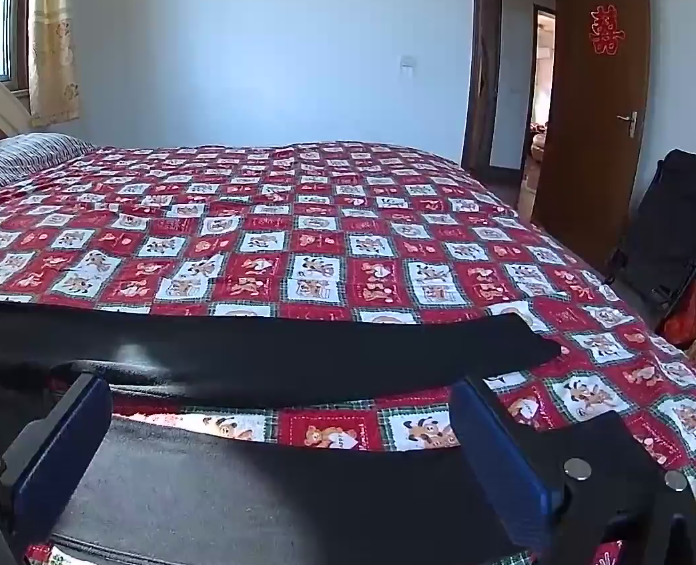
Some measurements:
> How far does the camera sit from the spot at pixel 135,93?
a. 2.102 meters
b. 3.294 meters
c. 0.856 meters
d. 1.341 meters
a. 2.102 meters
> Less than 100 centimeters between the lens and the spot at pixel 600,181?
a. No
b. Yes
a. No
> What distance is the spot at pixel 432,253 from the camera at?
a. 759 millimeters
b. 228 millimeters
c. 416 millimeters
a. 759 millimeters
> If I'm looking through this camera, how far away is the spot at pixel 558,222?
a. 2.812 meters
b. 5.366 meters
a. 2.812 meters
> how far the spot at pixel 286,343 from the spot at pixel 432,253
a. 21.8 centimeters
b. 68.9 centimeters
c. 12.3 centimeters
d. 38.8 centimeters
d. 38.8 centimeters
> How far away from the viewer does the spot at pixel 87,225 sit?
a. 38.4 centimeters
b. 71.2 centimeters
b. 71.2 centimeters
